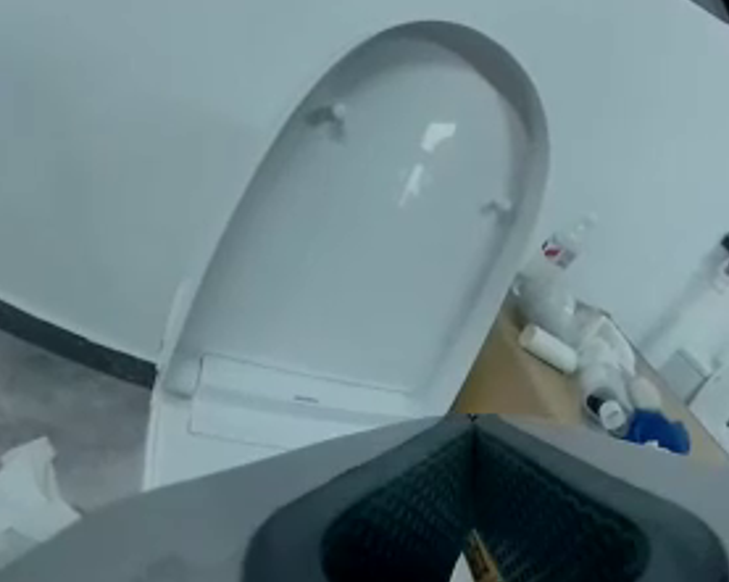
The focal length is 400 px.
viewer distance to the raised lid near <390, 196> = 46.1 cm
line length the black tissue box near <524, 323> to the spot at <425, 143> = No black tissue box visible
